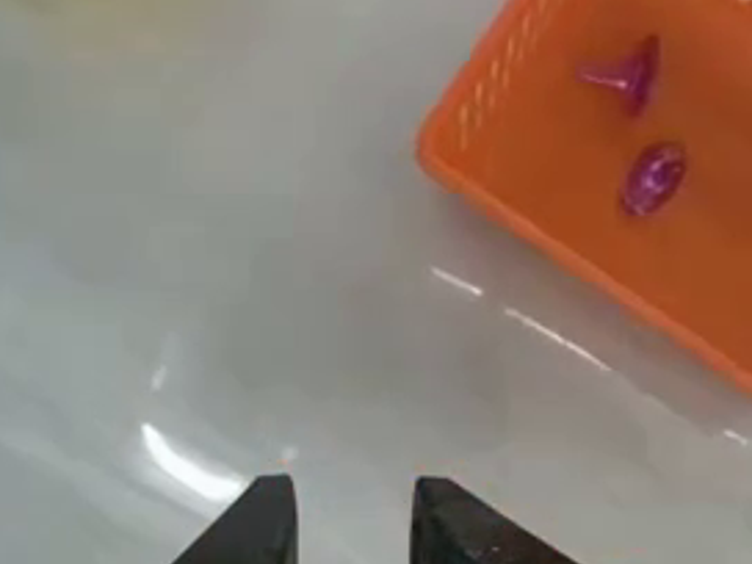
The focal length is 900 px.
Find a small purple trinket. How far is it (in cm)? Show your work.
Pixel: (659, 172)
Opposite edges: (637, 215), (672, 146)
Size in pixels = √((672 - 637)² + (215 - 146)²) = 77 px
Actual size ≈ 2.3 cm
Distance = focal length · actual size / size in pixels = 900 · 2.3 / 77 = 26.9 cm
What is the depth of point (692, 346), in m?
0.228
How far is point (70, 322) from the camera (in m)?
0.285
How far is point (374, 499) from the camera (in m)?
0.284
